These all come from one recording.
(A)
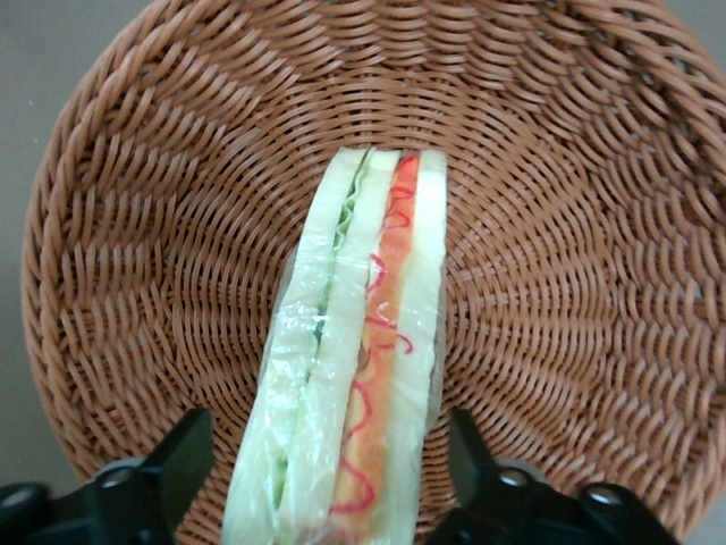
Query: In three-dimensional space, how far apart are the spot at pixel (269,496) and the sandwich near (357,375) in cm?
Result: 3.9 cm or so.
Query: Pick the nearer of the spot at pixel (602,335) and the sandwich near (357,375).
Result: The sandwich near (357,375) sits closer.
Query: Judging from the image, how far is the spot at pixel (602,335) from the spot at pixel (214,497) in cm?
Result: 20.2 cm
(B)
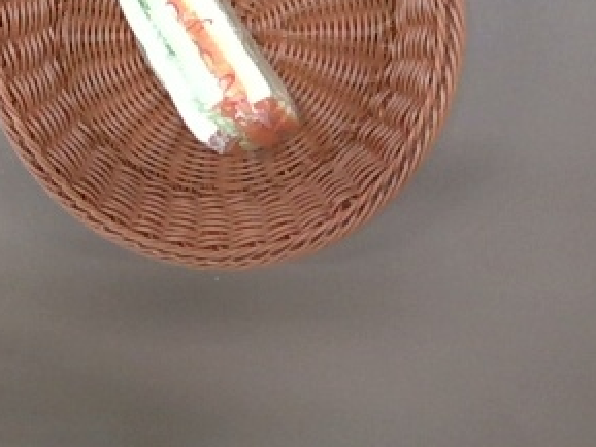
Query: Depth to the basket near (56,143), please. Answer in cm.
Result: The basket near (56,143) sits about 51.5 cm away.
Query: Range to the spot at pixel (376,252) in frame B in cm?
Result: Roughly 57.6 cm from the viewpoint.
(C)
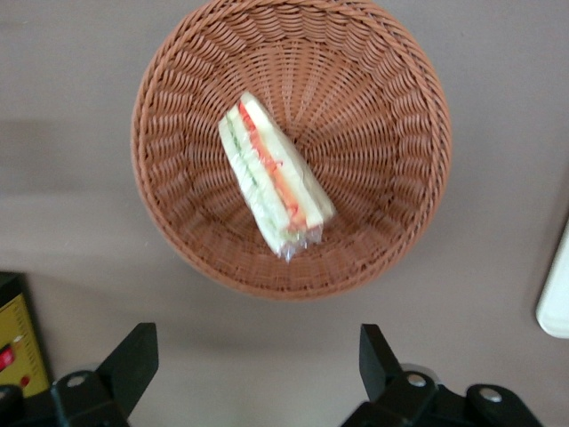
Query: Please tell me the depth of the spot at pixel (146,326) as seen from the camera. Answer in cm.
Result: 14.0 cm, roughly.
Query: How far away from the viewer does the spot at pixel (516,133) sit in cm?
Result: It's roughly 34.5 cm from the lens.
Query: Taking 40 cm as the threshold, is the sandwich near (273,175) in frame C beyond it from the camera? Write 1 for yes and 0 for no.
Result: 0
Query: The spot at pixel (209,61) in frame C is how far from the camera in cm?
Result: I'd estimate 32.3 cm.
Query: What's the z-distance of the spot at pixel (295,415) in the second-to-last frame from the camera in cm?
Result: The camera is 61.2 cm from the spot at pixel (295,415) in the second-to-last frame.
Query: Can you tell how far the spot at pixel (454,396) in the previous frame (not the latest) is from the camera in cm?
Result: The depth is 61.0 cm.
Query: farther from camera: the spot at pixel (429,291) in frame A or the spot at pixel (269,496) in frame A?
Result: I think the spot at pixel (429,291) in frame A.
